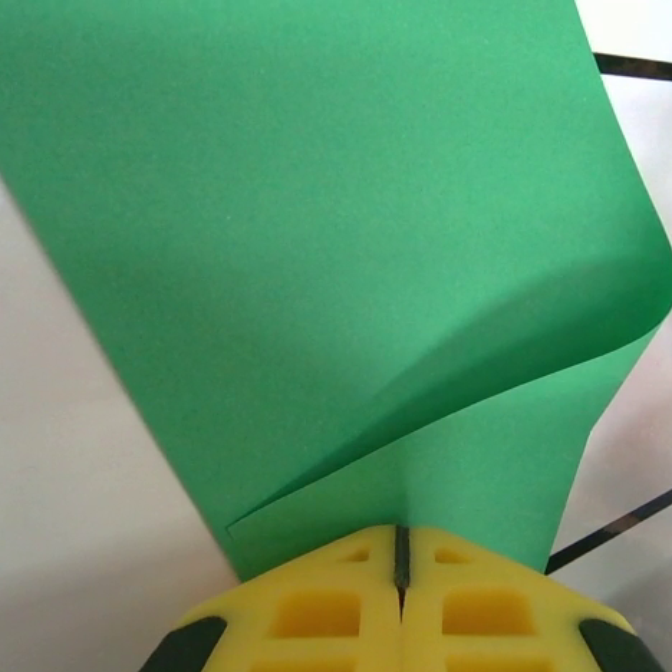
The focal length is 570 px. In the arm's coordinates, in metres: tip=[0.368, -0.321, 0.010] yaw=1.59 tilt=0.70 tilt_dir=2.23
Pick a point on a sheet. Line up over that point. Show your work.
Sheet: pixel (368, 217)
Going straight down, the gripper lands at: (394, 549)
Error right in the image ~ -0.006 m
Error up in the image ~ 0.054 m
Image right, in the arm's axes = (cos(yaw), sin(yaw)) = (cos(1.59), sin(1.59)) = (-0.019, 1.000)
Image up, in the arm's axes = (-sin(yaw), cos(yaw)) = (-1.000, -0.019)
Move = error right * image right + error up * image up = -0.006 * (-0.019, 1.000) + 0.054 * (-1.000, -0.019) = (-0.054, -0.007) m
Target = tip + move = (0.368, -0.321) + (-0.054, -0.007) = (0.314, -0.328) m
Length of the move = sqrt((-0.054)**2 + (-0.007)**2) = 0.054 m
Lined up before the move (within 0.02 m)? 0.054 >= 0.02, so no
